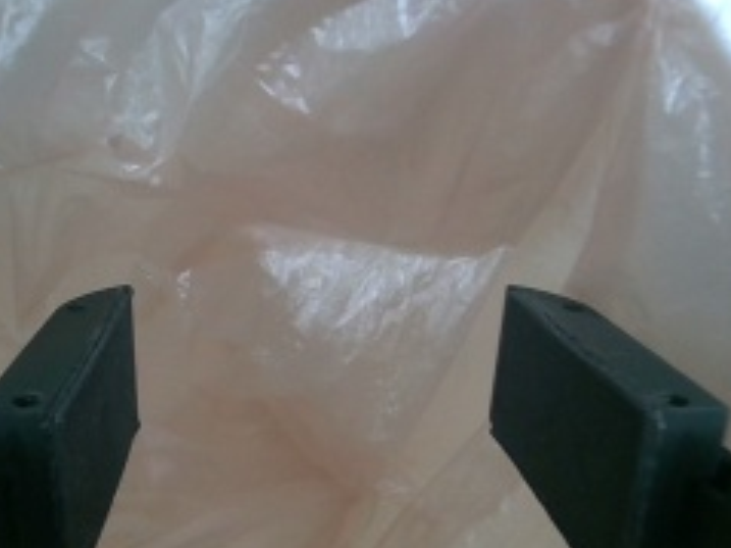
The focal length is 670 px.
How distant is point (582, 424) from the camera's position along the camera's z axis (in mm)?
84

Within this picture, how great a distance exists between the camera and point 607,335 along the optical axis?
0.298 feet

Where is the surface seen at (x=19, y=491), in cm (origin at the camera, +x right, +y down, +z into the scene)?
(-3.6, 2.3, 6.4)

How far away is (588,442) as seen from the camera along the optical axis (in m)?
0.08

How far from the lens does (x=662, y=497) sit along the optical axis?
0.244ft

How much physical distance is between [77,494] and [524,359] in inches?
2.45

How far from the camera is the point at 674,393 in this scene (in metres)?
0.08

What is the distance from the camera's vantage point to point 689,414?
0.07m

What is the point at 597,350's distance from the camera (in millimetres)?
86

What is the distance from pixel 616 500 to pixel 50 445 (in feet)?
0.20

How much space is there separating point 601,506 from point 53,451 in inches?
2.41

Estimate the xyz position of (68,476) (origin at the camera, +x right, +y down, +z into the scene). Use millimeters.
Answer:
(-32, 22, 67)

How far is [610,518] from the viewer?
0.08 metres

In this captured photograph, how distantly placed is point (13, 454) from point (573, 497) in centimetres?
6.6

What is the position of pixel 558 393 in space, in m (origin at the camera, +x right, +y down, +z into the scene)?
(0.024, 0.015, 0.089)

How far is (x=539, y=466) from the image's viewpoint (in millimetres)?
93
